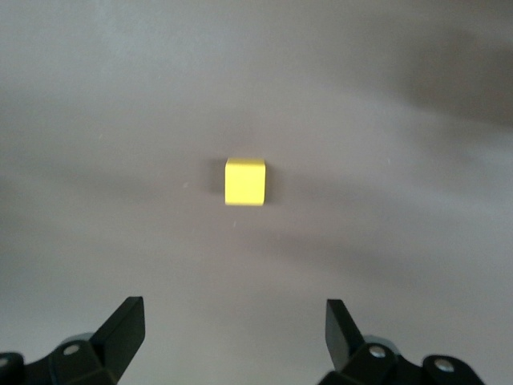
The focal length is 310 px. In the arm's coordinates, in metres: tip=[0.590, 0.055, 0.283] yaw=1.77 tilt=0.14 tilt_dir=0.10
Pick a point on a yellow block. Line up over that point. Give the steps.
Yellow block: at (244, 174)
Going straight down, the gripper lands at: (250, 194)
Offset right in the picture: about -0.006 m
Offset up in the picture: about 0.026 m
Picture right, in the arm's axes = (cos(yaw), sin(yaw)) = (cos(1.77), sin(1.77)) = (-0.198, 0.980)
Picture up, in the arm's axes = (-sin(yaw), cos(yaw)) = (-0.980, -0.198)
Move = offset right * picture right + offset up * picture up = -0.006 * (-0.198, 0.980) + 0.026 * (-0.980, -0.198) = (-0.024, -0.011) m
Goal = tip + move = (0.590, 0.055) + (-0.024, -0.011) = (0.566, 0.044) m
Length of the move = sqrt((-0.024)^2 + (-0.011)^2) = 0.026 m
Lined up already (within 0.02 m)? 0.026 >= 0.02, so no
